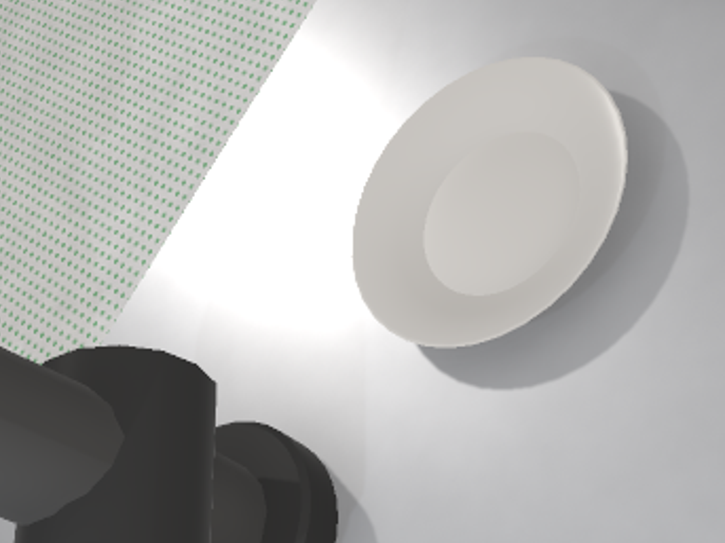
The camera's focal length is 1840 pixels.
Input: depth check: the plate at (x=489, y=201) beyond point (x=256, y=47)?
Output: No
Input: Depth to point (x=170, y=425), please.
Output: The depth is 1031 mm.
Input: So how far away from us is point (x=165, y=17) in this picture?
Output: Point (x=165, y=17) sits about 2561 mm away.
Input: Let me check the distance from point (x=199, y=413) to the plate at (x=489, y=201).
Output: My estimate is 229 mm.
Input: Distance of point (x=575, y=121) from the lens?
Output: 1120 mm or so.
